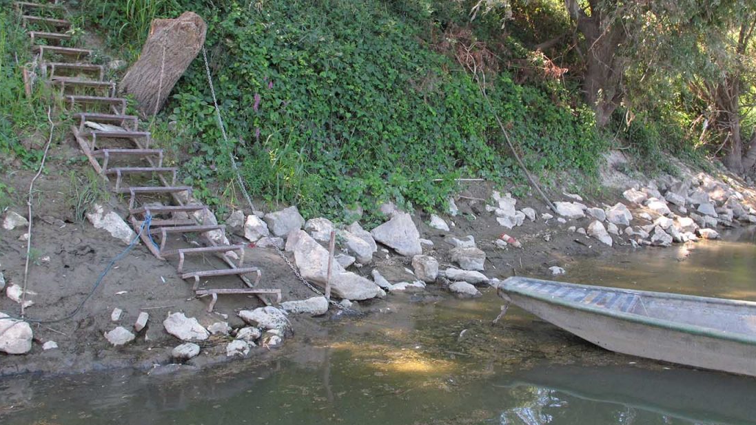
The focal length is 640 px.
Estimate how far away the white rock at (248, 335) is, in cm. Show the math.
Endpoints: (236, 331), (261, 336)
True span ≈ 21.9 cm
Span in pixels = √((261 − 236)² + (336 − 331)²) = 25 px
Distance from the camera = focal length × true span ÷ span in pixels = 640 × 21.9 ÷ 25 = 560.6 cm
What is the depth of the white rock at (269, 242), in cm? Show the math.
Endpoints: (256, 241), (283, 244)
True span ≈ 31.4 cm
Span in pixels = √((283 − 256)² + (244 − 241)²) = 27 px
Distance from the camera = focal length × true span ÷ span in pixels = 640 × 31.4 ÷ 27 = 744.3 cm
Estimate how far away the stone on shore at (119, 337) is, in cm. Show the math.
Endpoints: (110, 343), (132, 331)
True span ≈ 20.8 cm
Span in pixels = √((132 − 110)² + (343 − 331)²) = 25 px
Distance from the camera = focal length × true span ÷ span in pixels = 640 × 20.8 ÷ 25 = 532.5 cm
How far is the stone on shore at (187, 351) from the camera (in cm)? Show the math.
Endpoints: (172, 358), (199, 345)
True span ≈ 24.4 cm
Span in pixels = √((199 − 172)² + (358 − 345)²) = 30 px
Distance from the camera = focal length × true span ÷ span in pixels = 640 × 24.4 ÷ 30 = 520.5 cm
